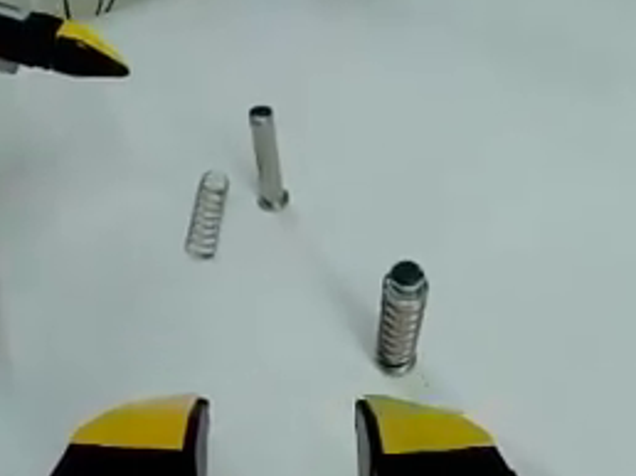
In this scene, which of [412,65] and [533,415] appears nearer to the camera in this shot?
[533,415]

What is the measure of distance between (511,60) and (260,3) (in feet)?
0.921

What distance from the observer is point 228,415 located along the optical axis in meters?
0.206

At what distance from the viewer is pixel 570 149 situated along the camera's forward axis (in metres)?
0.335

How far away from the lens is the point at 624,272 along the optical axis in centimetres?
25.1

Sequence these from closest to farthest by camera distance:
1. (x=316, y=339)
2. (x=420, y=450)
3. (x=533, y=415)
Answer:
1. (x=420, y=450)
2. (x=533, y=415)
3. (x=316, y=339)

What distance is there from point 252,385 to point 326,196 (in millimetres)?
129

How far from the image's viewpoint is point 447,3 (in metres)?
0.533

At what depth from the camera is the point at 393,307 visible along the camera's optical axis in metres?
0.186

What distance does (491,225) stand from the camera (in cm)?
28.3

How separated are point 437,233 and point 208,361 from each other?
13.9cm

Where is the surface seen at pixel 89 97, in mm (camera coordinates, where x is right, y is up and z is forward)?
(-197, 121, 411)

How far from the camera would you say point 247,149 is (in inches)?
13.45

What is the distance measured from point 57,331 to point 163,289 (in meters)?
0.059

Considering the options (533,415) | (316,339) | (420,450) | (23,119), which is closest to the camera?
(420,450)

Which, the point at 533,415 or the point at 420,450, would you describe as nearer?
the point at 420,450

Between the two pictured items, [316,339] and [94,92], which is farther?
[94,92]

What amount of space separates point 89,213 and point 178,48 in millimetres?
237

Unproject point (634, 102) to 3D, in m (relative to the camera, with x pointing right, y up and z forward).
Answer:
(0.279, 0.110, 0.384)

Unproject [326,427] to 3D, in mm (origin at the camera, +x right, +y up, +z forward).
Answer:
(5, -77, 202)

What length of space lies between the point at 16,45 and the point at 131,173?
12.6 cm

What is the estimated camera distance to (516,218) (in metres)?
0.286

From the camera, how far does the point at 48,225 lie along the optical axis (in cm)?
29.3
